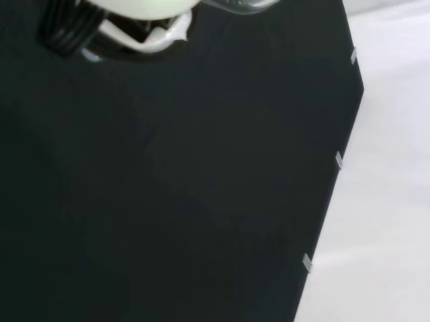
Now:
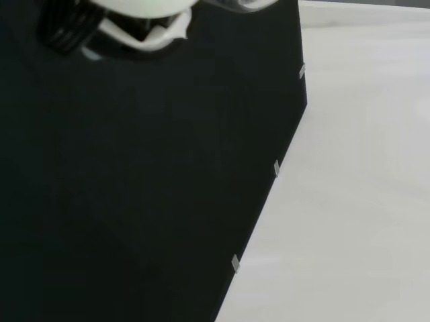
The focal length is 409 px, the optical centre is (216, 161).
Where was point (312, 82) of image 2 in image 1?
[367, 66]
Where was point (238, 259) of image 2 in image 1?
[309, 259]
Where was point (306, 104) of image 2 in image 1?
[363, 90]
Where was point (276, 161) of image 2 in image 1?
[337, 152]
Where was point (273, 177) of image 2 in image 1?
[337, 170]
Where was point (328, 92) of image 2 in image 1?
[386, 74]
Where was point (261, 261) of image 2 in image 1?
[334, 258]
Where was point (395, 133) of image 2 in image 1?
out of view
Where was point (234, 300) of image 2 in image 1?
[311, 301]
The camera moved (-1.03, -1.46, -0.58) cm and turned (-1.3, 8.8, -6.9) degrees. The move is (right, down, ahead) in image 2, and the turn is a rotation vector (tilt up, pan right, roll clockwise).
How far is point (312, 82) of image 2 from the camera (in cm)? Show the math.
Match in image 1: (367, 66)
Lens distortion: small
Corrected for the turn = (367, 66) rotated by (1.3, -8.8, 6.9) degrees = (310, 75)
Shift in y = 75 - 82 = -7 px, too small to triangulate
Depth by eye ≈ 109.9 cm
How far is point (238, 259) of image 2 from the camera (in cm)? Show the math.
Match in image 1: (309, 259)
Lens distortion: small
Corrected for the turn = (309, 259) rotated by (1.3, -8.8, 6.9) degrees = (233, 254)
Shift in x = 233 - 238 = -5 px, too small to triangulate
Depth by eye ≈ 82.5 cm
